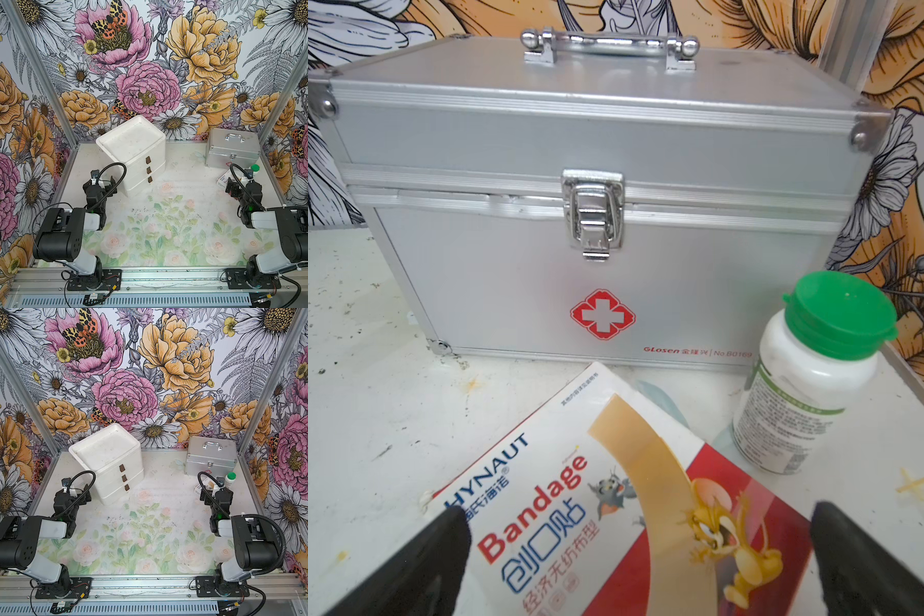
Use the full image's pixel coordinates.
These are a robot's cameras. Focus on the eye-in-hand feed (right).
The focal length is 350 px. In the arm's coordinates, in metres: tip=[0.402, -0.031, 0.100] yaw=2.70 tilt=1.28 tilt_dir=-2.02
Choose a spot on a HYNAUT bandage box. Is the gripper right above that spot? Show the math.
HYNAUT bandage box: at (608, 506)
Where the gripper would land: (637, 572)
Gap right in the picture ≈ -0.013 m
Gap up in the picture ≈ 0.023 m
Picture right, in the arm's axes = (cos(yaw), sin(yaw)) = (cos(2.70), sin(2.70)) = (-0.904, 0.427)
Picture up, in the arm's axes = (-sin(yaw), cos(yaw)) = (-0.427, -0.904)
Move = gap right × picture right + gap up × picture up = -0.013 × (-0.904, 0.427) + 0.023 × (-0.427, -0.904) = (0.002, -0.026) m
Goal = tip + move = (0.402, -0.031) + (0.002, -0.026) = (0.404, -0.057) m
Length of the move = √(0.002² + (-0.026)²) = 0.026 m
Lined up (within 0.02 m)? 0.026 ≥ 0.02, so no
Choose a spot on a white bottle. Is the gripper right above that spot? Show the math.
White bottle: at (804, 385)
Where the gripper would land: (637, 572)
Gap right in the picture ≈ 0.072 m
Gap up in the picture ≈ 0.058 m
Picture right, in the arm's axes = (cos(yaw), sin(yaw)) = (cos(2.70), sin(2.70)) = (-0.904, 0.427)
Picture up, in the arm's axes = (-sin(yaw), cos(yaw)) = (-0.427, -0.904)
Move = gap right × picture right + gap up × picture up = 0.072 × (-0.904, 0.427) + 0.058 × (-0.427, -0.904) = (-0.090, -0.022) m
Goal = tip + move = (0.402, -0.031) + (-0.090, -0.022) = (0.312, -0.053) m
Length of the move = √((-0.090)² + (-0.022)²) = 0.093 m
Lined up (within 0.02 m)? 0.093 ≥ 0.02, so no
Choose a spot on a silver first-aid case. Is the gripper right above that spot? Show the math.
Silver first-aid case: at (598, 213)
Where the gripper would land: (637, 572)
Gap right in the picture ≈ -0.022 m
Gap up in the picture ≈ 0.122 m
Picture right, in the arm's axes = (cos(yaw), sin(yaw)) = (cos(2.70), sin(2.70)) = (-0.904, 0.427)
Picture up, in the arm's axes = (-sin(yaw), cos(yaw)) = (-0.427, -0.904)
Move = gap right × picture right + gap up × picture up = -0.022 × (-0.904, 0.427) + 0.122 × (-0.427, -0.904) = (-0.032, -0.120) m
Goal = tip + move = (0.402, -0.031) + (-0.032, -0.120) = (0.370, -0.151) m
Length of the move = √((-0.032)² + (-0.120)²) = 0.124 m
Lined up (within 0.02 m)? 0.124 ≥ 0.02, so no
